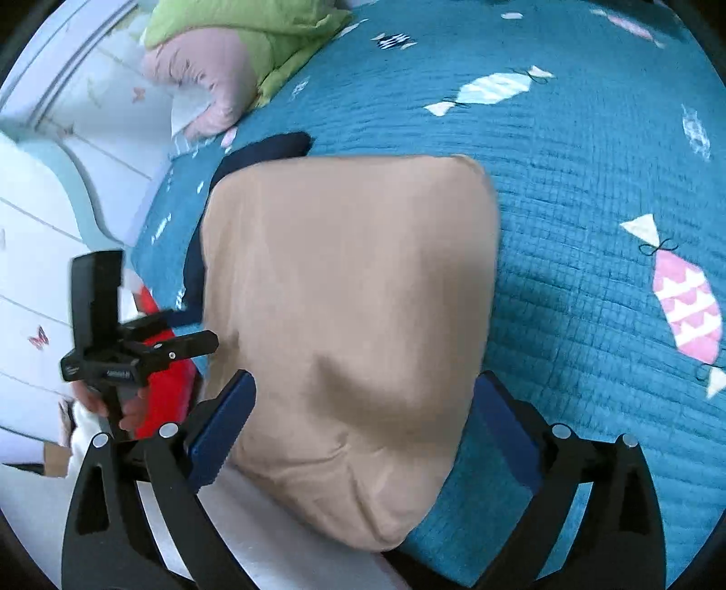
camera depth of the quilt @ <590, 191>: 0.164 meters
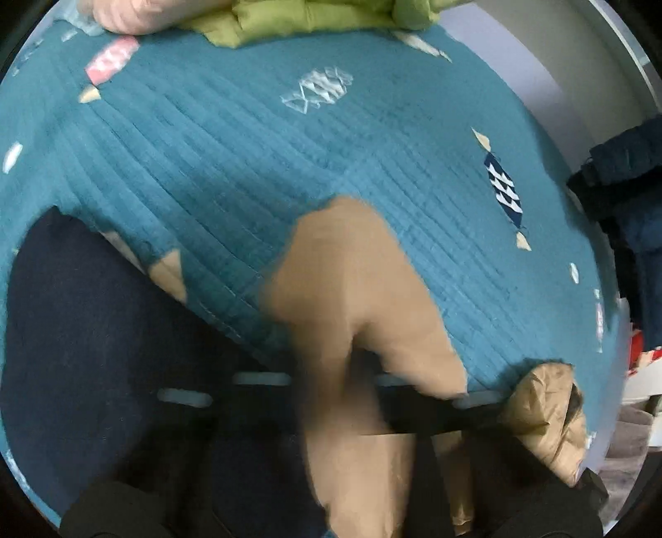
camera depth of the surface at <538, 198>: 0.302 meters
